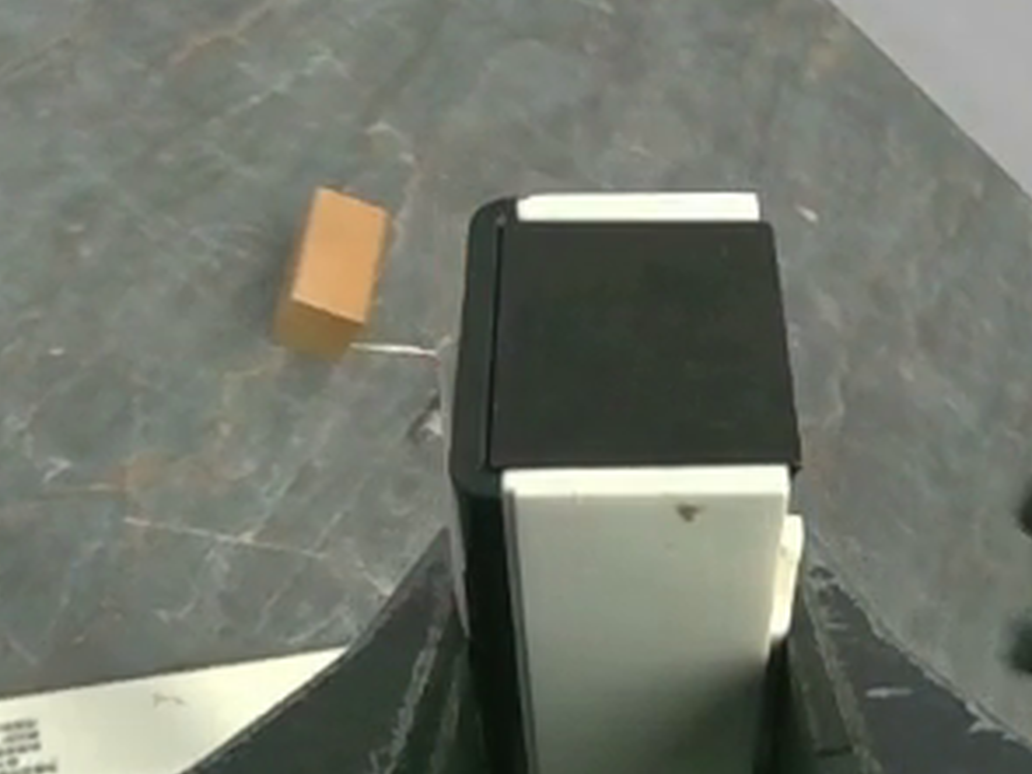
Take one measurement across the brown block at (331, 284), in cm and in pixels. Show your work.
Actual size ≈ 5.4 cm
Opposite edges: (312, 351), (357, 200)
Size in the image = √((357 − 312)² + (351 − 200)²) = 158 px
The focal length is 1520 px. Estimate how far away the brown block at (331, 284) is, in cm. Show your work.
Distance from the camera = focal length × actual size ÷ size in the image = 1520 × 5.4 ÷ 158 = 51.9 cm
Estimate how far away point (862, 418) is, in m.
0.617
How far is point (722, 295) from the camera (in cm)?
10.8
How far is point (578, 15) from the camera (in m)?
0.667
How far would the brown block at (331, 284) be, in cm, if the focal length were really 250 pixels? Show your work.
Distance from the camera = focal length × actual size ÷ size in the image = 250 × 5.4 ÷ 158 = 8.5 cm
